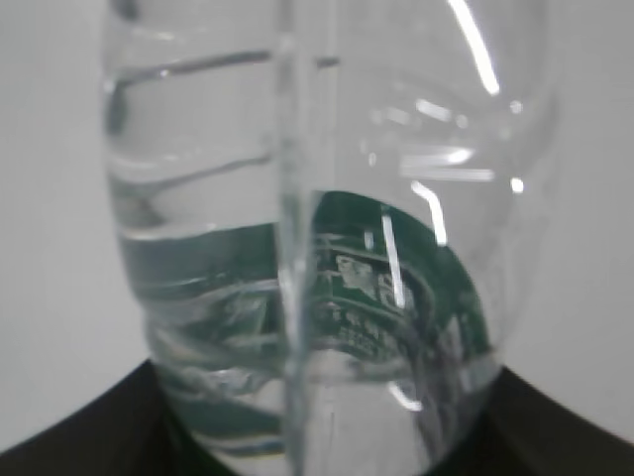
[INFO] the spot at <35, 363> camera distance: 27.7 centimeters
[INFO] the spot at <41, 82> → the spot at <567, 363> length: 33.8 centimeters
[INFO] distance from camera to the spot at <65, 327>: 30.7 centimeters
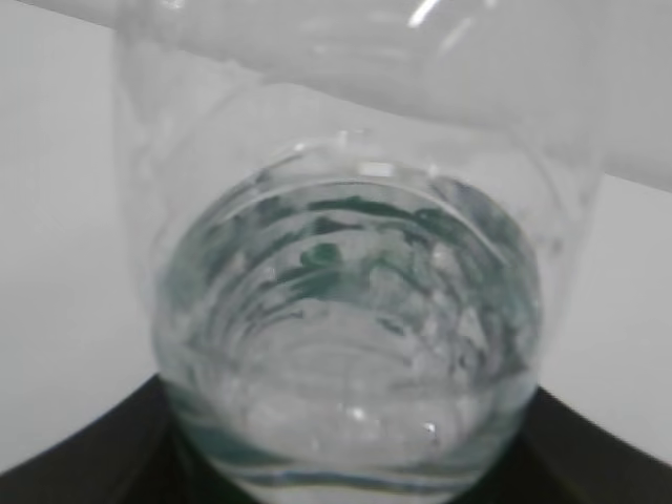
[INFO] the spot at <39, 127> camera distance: 37.2 centimeters
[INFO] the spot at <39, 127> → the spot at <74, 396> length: 24.9 centimeters
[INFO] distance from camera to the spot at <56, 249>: 26.7 centimeters
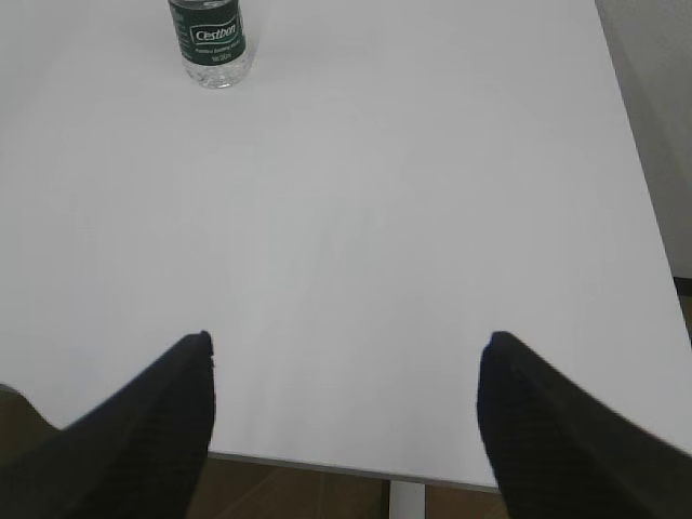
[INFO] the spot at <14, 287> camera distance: 37.1 centimeters
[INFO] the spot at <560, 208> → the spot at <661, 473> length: 38.7 centimeters
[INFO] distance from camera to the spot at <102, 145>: 45.3 centimeters
